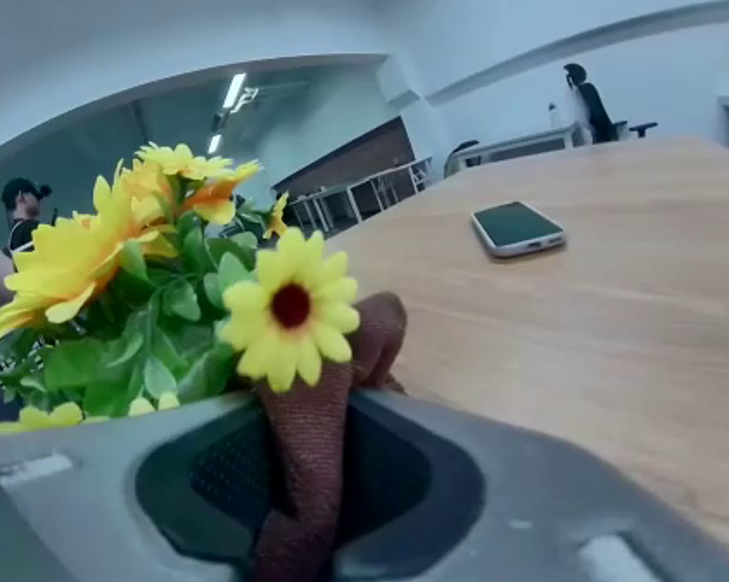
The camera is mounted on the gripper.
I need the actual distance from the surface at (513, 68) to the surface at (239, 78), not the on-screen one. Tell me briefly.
Estimated: 11.6 ft.
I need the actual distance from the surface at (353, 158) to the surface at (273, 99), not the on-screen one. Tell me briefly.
Estimated: 7.0 ft.
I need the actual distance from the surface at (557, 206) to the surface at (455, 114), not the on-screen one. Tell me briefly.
Estimated: 10.5 ft.
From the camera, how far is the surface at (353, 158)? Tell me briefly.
Roughly 13.6 ft from the viewpoint.
